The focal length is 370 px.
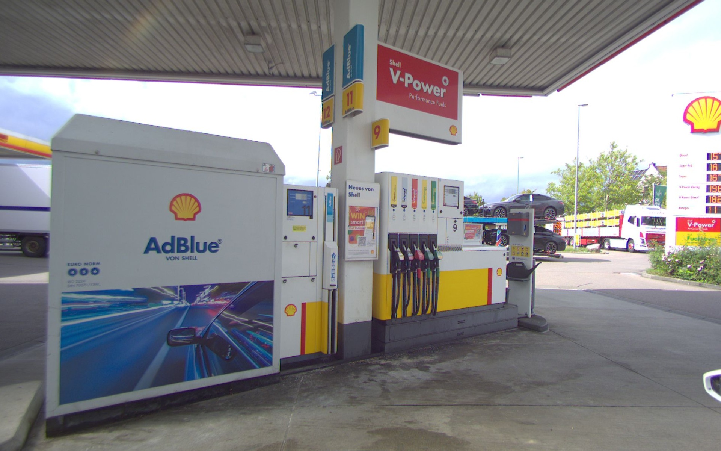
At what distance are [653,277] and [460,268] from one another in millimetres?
12188

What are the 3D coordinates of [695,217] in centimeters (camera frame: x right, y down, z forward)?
(1323, -43, 1473)

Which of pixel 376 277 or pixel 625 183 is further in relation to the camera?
pixel 625 183

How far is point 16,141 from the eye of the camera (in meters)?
18.5

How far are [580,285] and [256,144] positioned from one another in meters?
11.0

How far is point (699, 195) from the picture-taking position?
14.7 meters

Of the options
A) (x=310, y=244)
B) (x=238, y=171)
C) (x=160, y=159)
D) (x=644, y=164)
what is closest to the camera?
(x=160, y=159)

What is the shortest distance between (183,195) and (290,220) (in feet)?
3.49

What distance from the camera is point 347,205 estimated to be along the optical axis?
420 centimetres

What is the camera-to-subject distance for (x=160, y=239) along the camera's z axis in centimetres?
306

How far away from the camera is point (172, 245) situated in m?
3.09

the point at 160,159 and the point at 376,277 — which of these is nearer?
the point at 160,159

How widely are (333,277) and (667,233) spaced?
54.2 ft

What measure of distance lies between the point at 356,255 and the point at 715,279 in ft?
44.9

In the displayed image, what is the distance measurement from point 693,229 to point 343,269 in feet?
46.4

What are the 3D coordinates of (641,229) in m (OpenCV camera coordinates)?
(23.15, 0.12, 30.79)

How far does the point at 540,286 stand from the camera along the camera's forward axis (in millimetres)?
10367

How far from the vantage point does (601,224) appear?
3600 cm

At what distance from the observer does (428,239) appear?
483 centimetres

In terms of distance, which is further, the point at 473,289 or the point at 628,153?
the point at 628,153

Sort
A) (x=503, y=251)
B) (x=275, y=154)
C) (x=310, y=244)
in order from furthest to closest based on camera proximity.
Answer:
(x=503, y=251)
(x=310, y=244)
(x=275, y=154)

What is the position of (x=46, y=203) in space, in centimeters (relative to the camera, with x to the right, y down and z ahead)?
(-226, -17, 264)

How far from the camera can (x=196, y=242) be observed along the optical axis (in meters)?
3.21
